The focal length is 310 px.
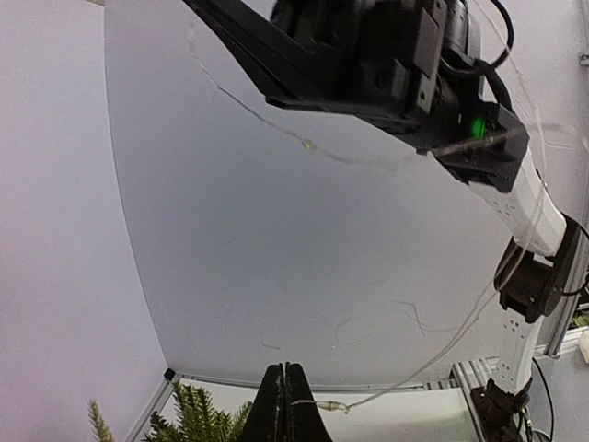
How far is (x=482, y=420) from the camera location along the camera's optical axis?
0.46 metres

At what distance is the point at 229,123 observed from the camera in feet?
1.82

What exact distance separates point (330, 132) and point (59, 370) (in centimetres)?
64.5

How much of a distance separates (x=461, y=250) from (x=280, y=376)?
1.943 ft

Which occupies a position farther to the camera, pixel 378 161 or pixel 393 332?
pixel 393 332

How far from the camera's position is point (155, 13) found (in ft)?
1.68

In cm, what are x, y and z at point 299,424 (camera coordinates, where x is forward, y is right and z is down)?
(6.1, 0.3, 4.8)

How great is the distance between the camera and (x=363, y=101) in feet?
0.37

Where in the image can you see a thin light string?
[322, 403]

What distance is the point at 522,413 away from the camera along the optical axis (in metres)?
0.42

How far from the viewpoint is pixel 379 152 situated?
532mm

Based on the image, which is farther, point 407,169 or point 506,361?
point 407,169

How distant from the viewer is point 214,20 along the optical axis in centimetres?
9.8

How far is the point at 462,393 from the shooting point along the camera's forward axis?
0.56 meters

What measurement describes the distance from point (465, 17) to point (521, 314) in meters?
0.38

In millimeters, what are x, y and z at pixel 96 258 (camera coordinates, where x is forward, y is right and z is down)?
(543, -378, 85)

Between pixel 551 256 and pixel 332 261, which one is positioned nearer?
pixel 551 256

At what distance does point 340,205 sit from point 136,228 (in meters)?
0.44
